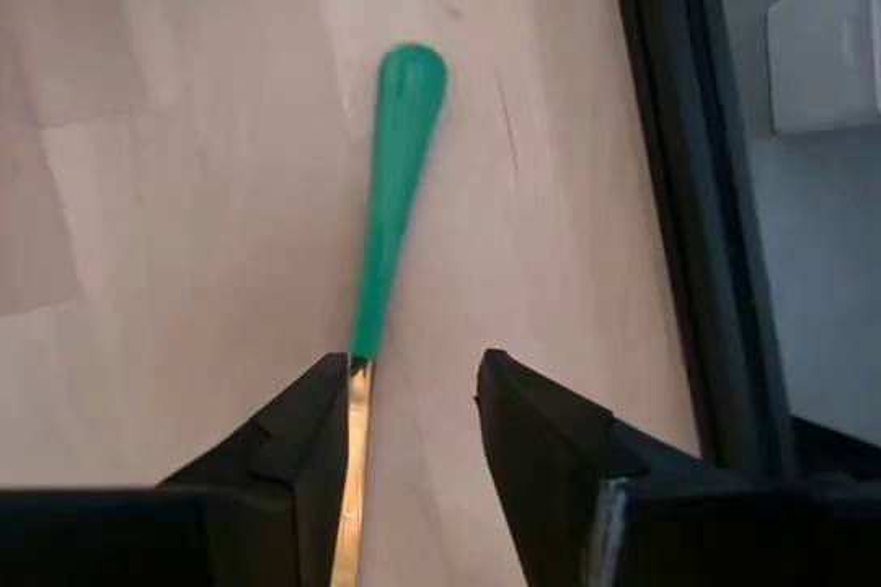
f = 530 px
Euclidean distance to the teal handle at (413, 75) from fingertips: 0.112 meters
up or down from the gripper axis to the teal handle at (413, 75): up
